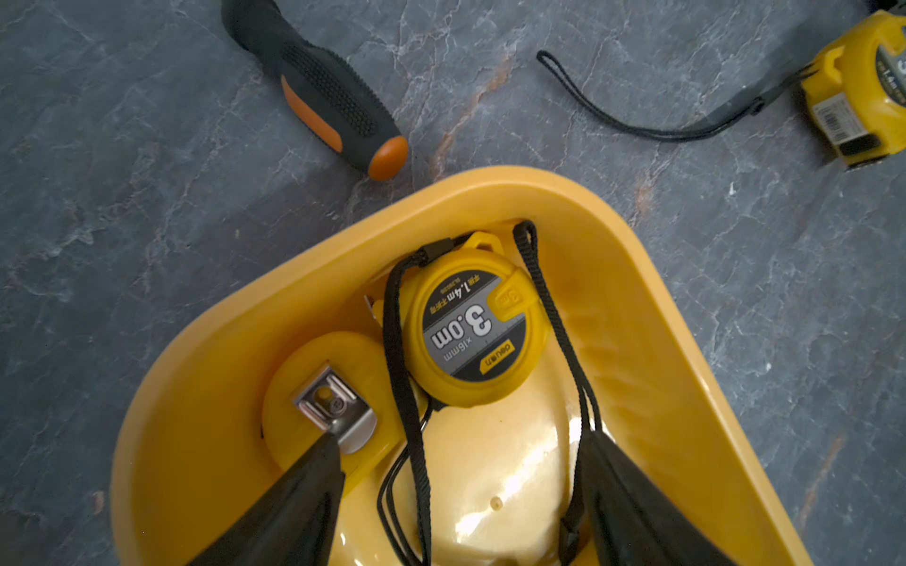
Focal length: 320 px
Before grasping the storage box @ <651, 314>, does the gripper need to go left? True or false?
false
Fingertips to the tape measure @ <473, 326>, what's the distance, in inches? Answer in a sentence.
From the end effector fingertips to the tape measure @ <473, 326> it is 1.7 inches.
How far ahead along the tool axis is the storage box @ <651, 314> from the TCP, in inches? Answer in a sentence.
Ignoring sideways offset, the storage box @ <651, 314> is ahead of the fingertips along the tool axis by 1.0 inches.
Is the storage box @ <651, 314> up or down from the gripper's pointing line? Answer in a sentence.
To aim directly at the storage box @ <651, 314>, the end effector must shift, in its own frame, up.
